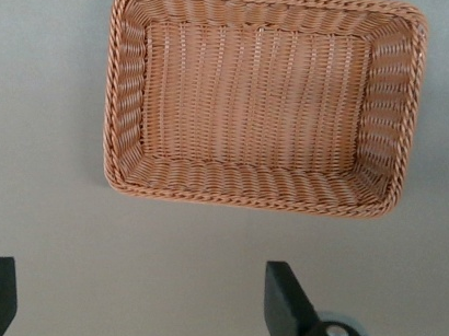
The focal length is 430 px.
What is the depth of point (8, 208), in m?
0.58
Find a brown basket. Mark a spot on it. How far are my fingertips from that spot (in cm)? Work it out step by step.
Where the fingertips would meet: at (141, 284), depth ≈ 16.4 cm
Brown basket: at (253, 97), depth ≈ 53.5 cm
Ahead = object depth - fingertip depth = 53.5 - 16.4 = 37.1 cm
Right of the fingertips ≈ 11.8 cm
Down from the fingertips ≈ -9.5 cm
Distance = sqrt(ahead^2 + right^2 + down^2) = sqrt(37.1^2 + 11.8^2 + (-9.5)^2) = 40.1 cm
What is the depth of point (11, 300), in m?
0.15
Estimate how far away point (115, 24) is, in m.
0.47
